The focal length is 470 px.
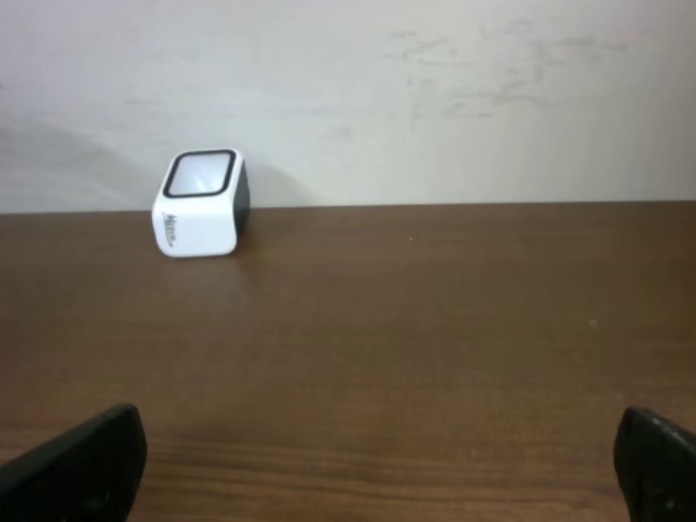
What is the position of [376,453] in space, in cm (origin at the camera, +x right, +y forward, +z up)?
(1.8, 29.1, -11.9)

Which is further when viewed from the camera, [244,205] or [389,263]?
[244,205]

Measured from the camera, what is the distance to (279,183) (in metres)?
0.640

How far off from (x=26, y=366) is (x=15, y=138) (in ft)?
1.333

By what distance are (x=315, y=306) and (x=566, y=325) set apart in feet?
0.717

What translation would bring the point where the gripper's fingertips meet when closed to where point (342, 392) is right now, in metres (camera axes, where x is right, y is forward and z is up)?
(-0.008, 0.243, -0.059)

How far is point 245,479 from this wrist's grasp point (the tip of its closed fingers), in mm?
221

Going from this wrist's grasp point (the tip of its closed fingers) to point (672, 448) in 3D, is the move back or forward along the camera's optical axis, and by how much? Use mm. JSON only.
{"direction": "back", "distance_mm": 21}

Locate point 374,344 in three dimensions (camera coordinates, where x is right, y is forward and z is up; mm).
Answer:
(22, 382, -68)

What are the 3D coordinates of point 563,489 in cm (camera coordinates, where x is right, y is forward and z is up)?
(12.1, 25.7, -12.9)

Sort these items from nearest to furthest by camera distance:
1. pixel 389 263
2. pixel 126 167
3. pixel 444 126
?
pixel 389 263 → pixel 444 126 → pixel 126 167

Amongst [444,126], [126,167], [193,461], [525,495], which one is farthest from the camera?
[126,167]

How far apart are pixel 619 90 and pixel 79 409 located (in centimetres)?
62.2

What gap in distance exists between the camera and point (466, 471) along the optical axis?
0.897 ft

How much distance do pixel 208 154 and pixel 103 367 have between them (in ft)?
0.957

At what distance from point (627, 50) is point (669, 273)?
0.848ft

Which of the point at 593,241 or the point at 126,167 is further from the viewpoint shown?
the point at 126,167

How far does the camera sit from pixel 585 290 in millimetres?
424

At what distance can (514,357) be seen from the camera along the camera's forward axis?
35.4 centimetres

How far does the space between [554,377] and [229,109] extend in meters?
0.485

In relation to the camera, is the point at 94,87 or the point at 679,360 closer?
the point at 679,360

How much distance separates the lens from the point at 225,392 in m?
0.349

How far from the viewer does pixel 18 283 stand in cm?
52.0

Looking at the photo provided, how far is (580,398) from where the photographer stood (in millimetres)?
314

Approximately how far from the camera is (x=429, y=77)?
1.800 ft

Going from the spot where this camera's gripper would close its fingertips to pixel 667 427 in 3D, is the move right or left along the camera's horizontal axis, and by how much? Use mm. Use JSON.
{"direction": "right", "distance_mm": 50}

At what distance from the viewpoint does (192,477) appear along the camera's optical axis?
0.288 meters
